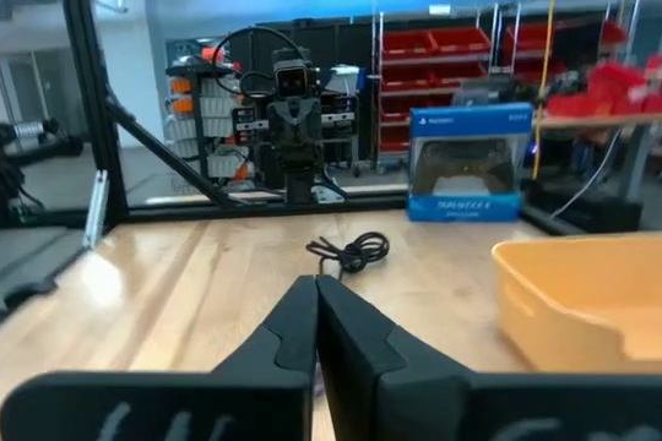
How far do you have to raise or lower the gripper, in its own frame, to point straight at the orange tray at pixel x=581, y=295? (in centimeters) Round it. Move 15 centimeters down.
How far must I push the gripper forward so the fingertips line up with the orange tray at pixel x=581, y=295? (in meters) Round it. Still 0.25 meters.
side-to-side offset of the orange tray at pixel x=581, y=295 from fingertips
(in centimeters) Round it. 30 centimeters to the right, approximately.
